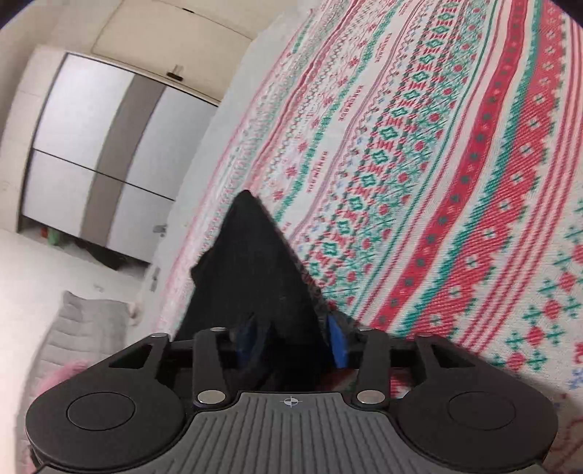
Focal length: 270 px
In terms of distance from the camera, does point (446, 67) exceed point (120, 299)?
A) Yes B) No
B

How far off is point (432, 299) from whoever took this picture?
A) 11.4 centimetres B) 6.3 centimetres C) 37.3 centimetres D) 20.6 centimetres
A

I want to know how far point (432, 299) is from point (446, 67).
A) 4.0 centimetres B) 29.8 centimetres C) 15.3 centimetres D) 7.8 centimetres
C

Let me know the depth of point (485, 102).
A) 15.3 centimetres B) 10.7 centimetres C) 31.2 centimetres D) 21.8 centimetres
B

Distance from camera to point (92, 105): does it exceed 100 centimetres?
A) No B) Yes
B

I'm wondering how far point (240, 157) is from point (485, 102).
A) 62.1 centimetres B) 42.5 centimetres
B

Please report the distance between the lens and point (310, 290).
A) 17.1 centimetres B) 38.3 centimetres C) 25.6 centimetres D) 57.4 centimetres
A

distance from camera to point (240, 157)?
A) 26.9 centimetres B) 47.1 centimetres
B

